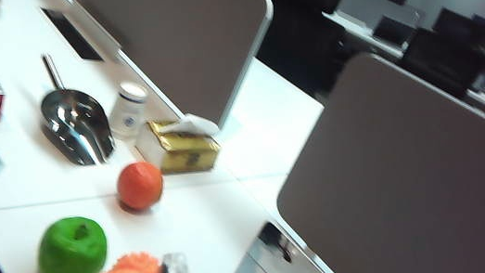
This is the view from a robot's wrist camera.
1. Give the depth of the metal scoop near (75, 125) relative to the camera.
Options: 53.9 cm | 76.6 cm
76.6 cm
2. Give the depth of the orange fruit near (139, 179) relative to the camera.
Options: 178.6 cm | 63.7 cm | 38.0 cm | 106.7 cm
63.7 cm
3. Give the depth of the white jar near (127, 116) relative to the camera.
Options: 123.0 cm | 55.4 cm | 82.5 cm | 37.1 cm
82.5 cm
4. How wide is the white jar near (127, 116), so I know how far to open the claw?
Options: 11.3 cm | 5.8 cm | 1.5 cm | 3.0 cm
5.8 cm
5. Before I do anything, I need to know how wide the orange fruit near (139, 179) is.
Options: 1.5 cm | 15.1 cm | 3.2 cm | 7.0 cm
7.0 cm
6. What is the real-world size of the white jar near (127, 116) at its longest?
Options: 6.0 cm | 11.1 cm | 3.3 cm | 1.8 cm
11.1 cm
